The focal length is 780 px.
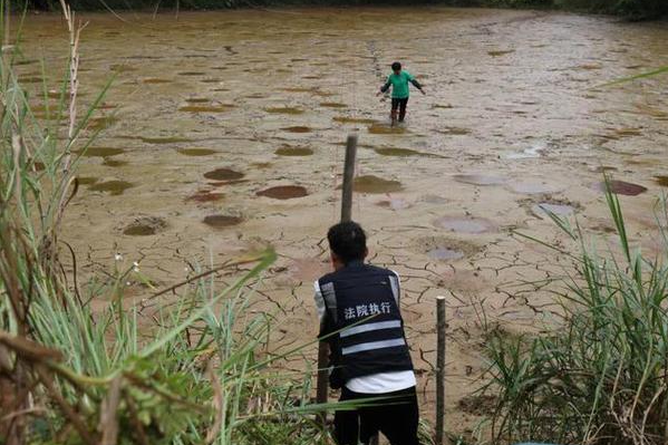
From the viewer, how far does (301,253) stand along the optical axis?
524 centimetres

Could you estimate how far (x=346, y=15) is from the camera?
24.7m

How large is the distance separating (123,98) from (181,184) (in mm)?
3958

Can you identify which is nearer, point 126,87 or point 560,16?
point 126,87

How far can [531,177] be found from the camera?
7119 mm

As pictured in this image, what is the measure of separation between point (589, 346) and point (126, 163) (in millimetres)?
5727

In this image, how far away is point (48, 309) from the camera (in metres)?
1.24

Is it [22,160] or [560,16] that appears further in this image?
[560,16]

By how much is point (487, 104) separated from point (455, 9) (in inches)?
754

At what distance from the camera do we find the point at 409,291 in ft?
15.3

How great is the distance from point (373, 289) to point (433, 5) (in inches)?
1132

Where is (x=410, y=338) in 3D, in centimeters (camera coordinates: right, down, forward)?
(40, 61, 408)

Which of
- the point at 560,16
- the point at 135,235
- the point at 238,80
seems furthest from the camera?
the point at 560,16

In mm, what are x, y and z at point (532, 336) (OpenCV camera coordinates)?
(1017, 583, 3988)

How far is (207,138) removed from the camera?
8.39m

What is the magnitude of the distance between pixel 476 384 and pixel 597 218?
2.83 meters

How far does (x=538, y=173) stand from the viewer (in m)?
7.27

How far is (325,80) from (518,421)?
1032 cm

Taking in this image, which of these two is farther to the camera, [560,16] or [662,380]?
[560,16]

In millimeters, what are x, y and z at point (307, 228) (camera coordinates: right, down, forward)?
(-198, 41, 5742)

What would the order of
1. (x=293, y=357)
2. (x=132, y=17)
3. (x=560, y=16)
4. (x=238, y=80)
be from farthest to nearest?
(x=560, y=16)
(x=132, y=17)
(x=238, y=80)
(x=293, y=357)

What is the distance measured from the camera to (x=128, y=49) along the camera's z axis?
1511 centimetres

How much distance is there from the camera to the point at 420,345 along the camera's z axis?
4.01m
